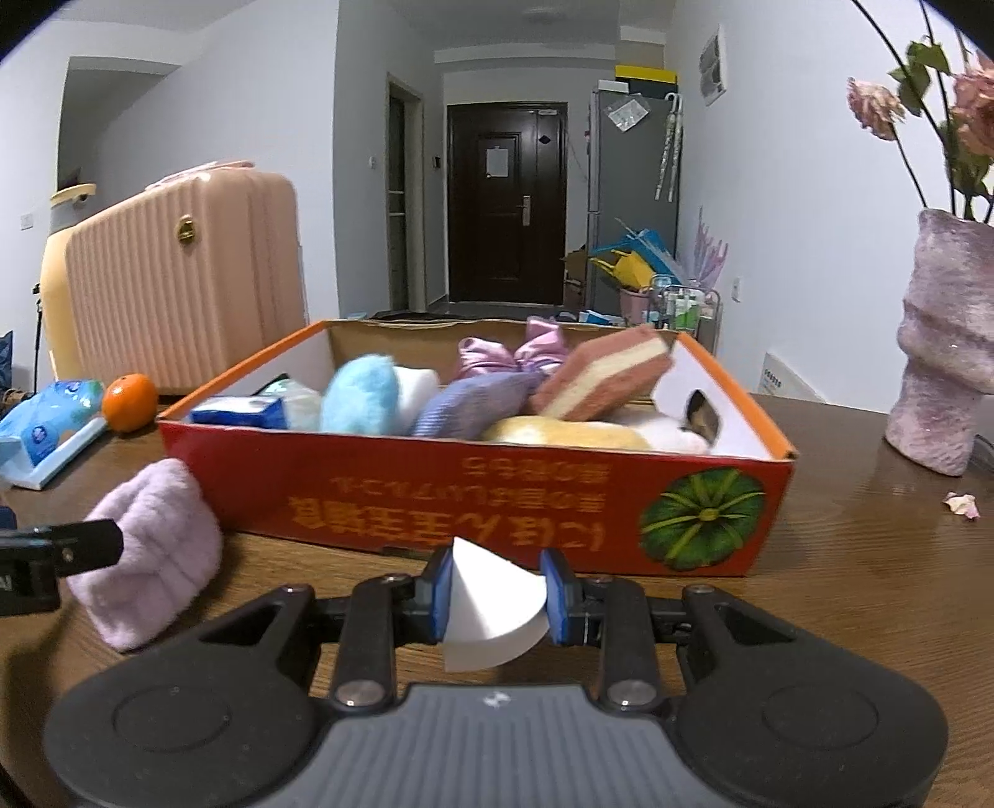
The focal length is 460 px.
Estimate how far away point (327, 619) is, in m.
0.089
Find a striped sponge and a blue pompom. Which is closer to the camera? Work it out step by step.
Striped sponge: at (612, 368), depth ≈ 23.5 cm
Blue pompom: at (360, 399), depth ≈ 21.0 cm
Compare the depths: 21.0 < 23.5
Closer to the camera: blue pompom
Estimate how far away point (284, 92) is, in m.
1.917
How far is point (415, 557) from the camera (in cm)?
22.3
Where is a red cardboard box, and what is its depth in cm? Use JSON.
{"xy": [619, 511], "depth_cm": 19.3}
